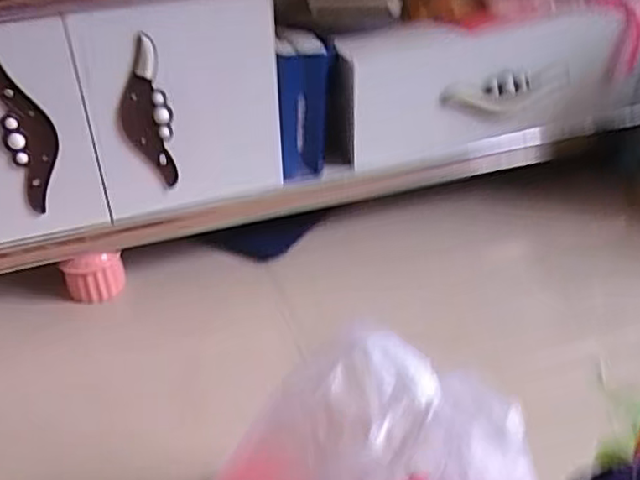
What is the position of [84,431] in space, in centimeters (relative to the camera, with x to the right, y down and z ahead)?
(-37.9, 30.7, 98.3)

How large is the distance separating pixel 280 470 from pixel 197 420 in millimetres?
558

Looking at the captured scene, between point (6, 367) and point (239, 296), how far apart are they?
0.386 m

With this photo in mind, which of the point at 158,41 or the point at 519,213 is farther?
the point at 519,213

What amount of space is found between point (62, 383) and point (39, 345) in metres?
0.072

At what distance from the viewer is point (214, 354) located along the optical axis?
3.391ft

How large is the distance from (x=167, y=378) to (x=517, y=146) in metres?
0.683

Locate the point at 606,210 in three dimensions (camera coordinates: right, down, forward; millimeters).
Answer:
(484, -49, 1140)

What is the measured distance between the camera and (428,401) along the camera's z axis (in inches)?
17.48

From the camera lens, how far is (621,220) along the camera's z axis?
1.142m

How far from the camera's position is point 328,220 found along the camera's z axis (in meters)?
1.027

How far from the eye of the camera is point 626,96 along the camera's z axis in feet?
3.585

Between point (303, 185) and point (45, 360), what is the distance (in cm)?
49.5

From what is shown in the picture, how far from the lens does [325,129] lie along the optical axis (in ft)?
3.166

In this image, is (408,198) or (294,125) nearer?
(294,125)

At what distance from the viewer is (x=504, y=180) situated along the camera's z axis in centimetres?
110.9

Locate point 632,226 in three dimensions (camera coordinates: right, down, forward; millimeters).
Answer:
(524, -21, 1138)

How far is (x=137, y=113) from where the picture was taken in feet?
2.726

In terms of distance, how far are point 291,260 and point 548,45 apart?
0.510m

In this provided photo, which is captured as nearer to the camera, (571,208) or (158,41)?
(158,41)

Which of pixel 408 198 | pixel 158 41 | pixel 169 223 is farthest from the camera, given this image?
pixel 408 198

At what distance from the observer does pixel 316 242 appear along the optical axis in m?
1.038

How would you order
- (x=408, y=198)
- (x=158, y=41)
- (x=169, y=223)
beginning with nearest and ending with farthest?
1. (x=158, y=41)
2. (x=169, y=223)
3. (x=408, y=198)
